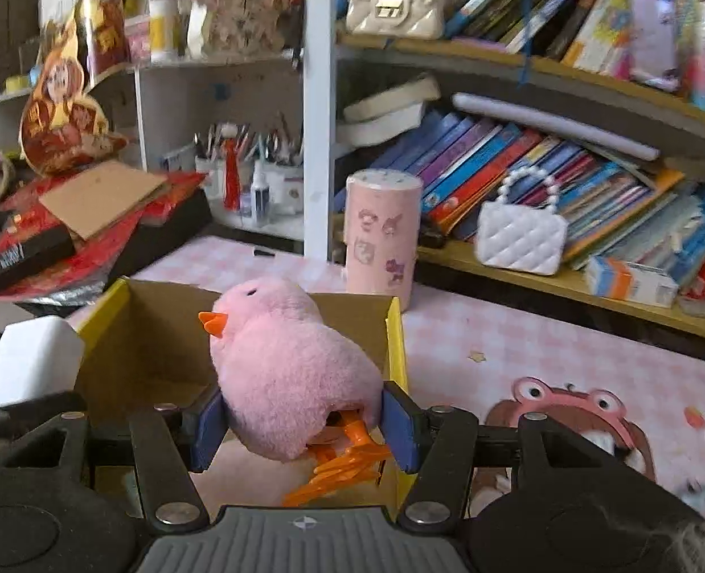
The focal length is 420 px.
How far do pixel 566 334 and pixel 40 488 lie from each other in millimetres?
586

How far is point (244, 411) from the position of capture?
0.116 meters

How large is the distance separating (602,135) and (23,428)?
0.655 meters

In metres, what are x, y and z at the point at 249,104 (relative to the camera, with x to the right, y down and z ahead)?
(-0.232, -0.424, 0.903)

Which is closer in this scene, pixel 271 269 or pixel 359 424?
pixel 359 424

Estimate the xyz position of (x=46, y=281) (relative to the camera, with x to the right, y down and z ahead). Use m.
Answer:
(-0.445, -0.009, 0.505)

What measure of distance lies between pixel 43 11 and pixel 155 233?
1.205 metres

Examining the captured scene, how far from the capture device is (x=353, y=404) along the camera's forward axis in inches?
4.76

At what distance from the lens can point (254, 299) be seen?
5.46 inches

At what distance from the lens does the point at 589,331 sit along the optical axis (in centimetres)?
53.2

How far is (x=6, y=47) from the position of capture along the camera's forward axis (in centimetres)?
109.0

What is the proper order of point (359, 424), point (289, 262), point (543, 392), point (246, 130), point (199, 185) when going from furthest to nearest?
1. point (246, 130)
2. point (199, 185)
3. point (289, 262)
4. point (543, 392)
5. point (359, 424)

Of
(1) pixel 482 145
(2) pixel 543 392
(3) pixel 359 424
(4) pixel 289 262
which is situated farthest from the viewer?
(4) pixel 289 262

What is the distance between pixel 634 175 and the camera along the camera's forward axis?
51.8 cm

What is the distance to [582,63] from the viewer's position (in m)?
0.466

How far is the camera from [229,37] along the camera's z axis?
0.518m

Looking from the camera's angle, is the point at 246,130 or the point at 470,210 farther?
the point at 246,130

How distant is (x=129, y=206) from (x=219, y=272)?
0.210 m

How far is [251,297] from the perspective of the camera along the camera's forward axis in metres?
0.140

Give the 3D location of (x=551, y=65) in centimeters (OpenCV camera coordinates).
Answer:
(25.6, -27.1, 43.7)

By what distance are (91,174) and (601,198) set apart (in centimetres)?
93.3

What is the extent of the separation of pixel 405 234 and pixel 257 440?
0.396 metres

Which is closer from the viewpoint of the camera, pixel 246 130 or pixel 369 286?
pixel 369 286
